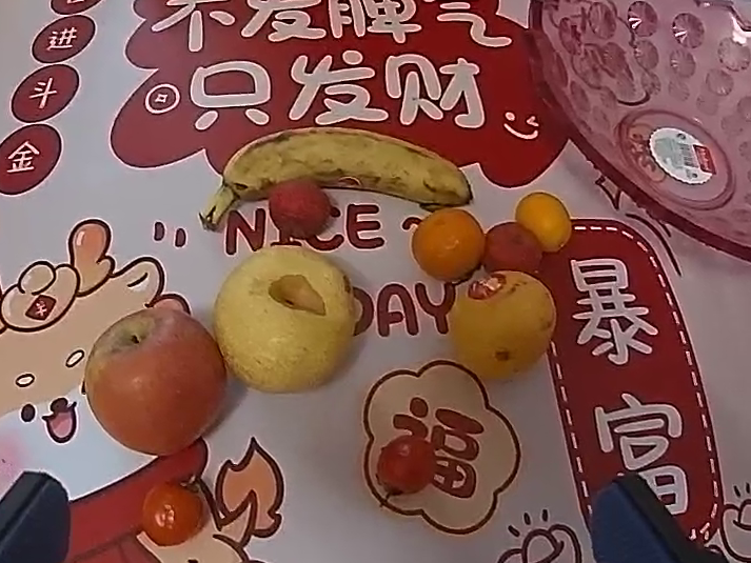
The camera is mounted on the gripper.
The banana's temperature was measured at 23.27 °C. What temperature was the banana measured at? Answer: The banana was measured at 23.27 °C.
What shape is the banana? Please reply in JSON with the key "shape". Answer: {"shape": "long and curved"}
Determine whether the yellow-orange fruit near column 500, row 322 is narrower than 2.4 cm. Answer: No
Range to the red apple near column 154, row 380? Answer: 28.1 cm
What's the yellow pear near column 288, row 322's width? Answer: 6.7 cm
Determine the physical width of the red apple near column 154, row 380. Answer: 6.7 cm
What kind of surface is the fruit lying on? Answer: A white and red printed surface
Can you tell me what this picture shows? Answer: Assorted fruit, including a banana and an apple, is spread over a white and red surface printed with cartoons and Chinese characters, with part of a clear pink bowl at the upper right.
